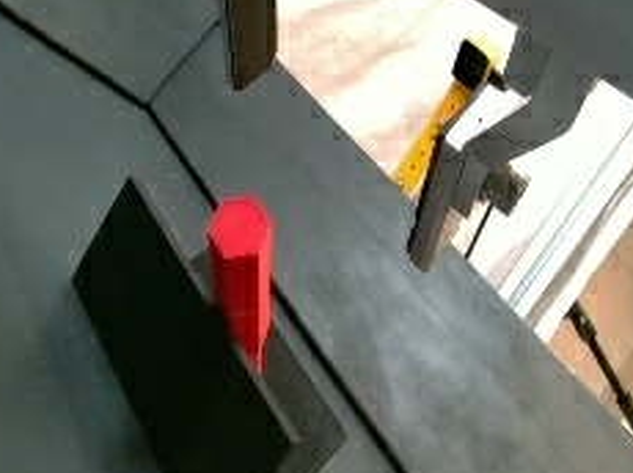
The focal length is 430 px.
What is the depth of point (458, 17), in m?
0.658
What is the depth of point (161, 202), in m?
0.363
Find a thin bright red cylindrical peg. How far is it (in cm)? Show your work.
Pixel: (238, 232)
Edges: (216, 283), (268, 283)
Size in the image = 268 - 216 = 52 px
Physical size ≈ 1.9 cm
Depth = focal length * physical size / size in the image = 430 * 1.9 / 52 = 15.7 cm
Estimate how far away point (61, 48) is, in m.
0.421
